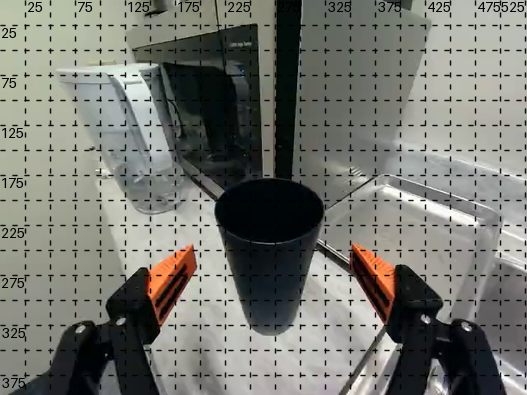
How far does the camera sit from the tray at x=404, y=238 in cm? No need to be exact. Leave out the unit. 34
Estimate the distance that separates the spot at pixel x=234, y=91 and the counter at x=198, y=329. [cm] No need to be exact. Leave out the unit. 29
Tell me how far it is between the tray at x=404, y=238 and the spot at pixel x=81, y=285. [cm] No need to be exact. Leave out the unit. 109
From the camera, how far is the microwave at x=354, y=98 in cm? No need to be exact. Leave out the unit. 26
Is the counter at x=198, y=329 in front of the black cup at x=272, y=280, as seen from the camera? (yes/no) No
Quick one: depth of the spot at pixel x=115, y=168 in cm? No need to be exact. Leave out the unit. 34
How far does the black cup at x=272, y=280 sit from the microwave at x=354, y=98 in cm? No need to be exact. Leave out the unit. 26
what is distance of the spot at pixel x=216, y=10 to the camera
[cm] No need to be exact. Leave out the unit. 19
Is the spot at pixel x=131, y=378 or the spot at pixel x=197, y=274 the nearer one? spot at pixel x=131, y=378
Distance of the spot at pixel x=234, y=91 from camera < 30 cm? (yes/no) Yes
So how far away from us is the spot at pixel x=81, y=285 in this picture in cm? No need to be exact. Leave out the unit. 75
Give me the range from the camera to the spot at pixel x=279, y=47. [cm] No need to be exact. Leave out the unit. 16
